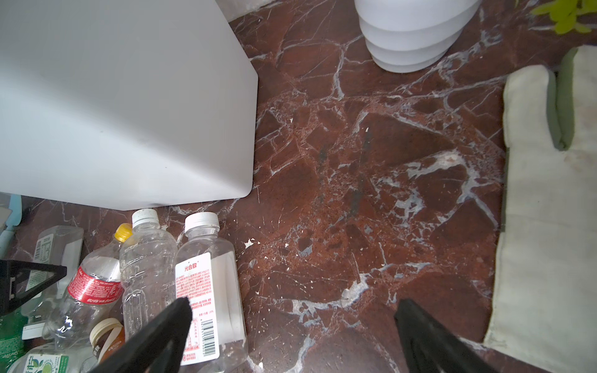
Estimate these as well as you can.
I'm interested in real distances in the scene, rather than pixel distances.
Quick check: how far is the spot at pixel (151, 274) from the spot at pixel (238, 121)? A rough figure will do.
8 inches
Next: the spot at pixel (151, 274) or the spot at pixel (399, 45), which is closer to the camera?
The spot at pixel (399, 45)
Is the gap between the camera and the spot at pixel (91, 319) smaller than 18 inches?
Yes
